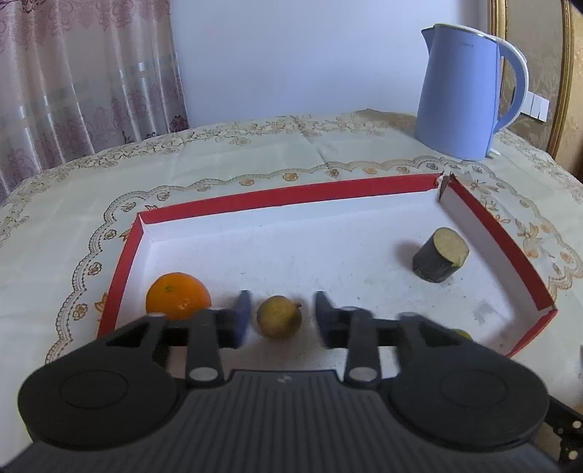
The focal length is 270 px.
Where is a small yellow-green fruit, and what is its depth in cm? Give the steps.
Location: (279, 317)
Edge pixels: (256, 318), (302, 318)
Span in the image = 302 - 256 = 46 px
Actual span ~ 2.7 cm
Depth = focal length * actual span / span in the image = 270 * 2.7 / 46 = 15.8 cm
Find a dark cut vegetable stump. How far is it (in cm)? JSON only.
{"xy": [440, 255], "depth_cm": 17.3}
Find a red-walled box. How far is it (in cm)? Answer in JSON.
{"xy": [277, 198], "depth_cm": 23.9}
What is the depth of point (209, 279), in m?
0.201
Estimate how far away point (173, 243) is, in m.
0.233
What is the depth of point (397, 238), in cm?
22.9
